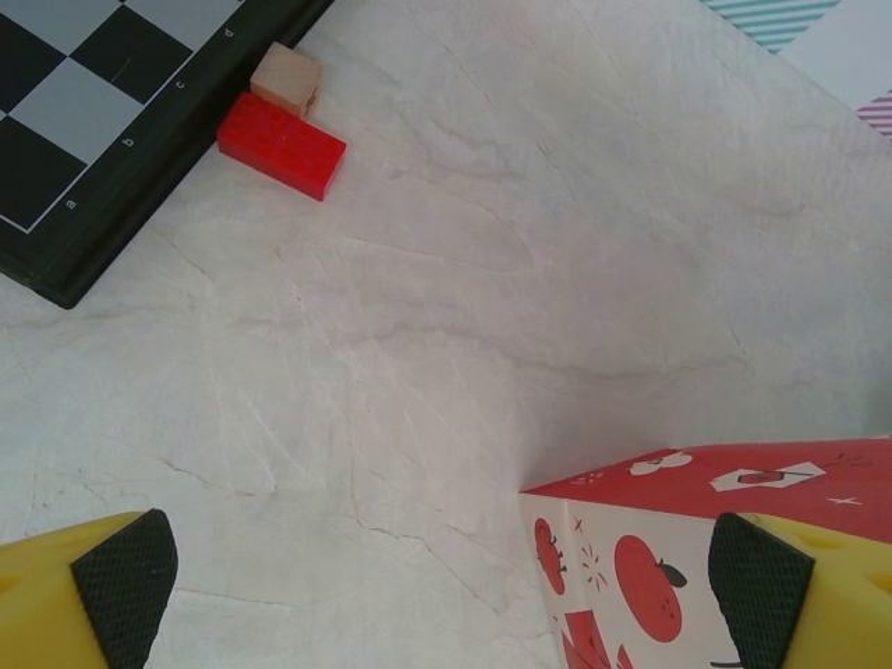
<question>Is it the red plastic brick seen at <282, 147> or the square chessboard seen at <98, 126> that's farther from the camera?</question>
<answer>red plastic brick</answer>
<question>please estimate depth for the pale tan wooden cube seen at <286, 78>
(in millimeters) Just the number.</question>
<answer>297</answer>
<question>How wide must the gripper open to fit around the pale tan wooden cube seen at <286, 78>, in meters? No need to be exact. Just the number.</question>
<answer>0.03</answer>
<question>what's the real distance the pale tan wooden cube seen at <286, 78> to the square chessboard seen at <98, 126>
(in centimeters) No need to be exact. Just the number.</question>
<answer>10</answer>
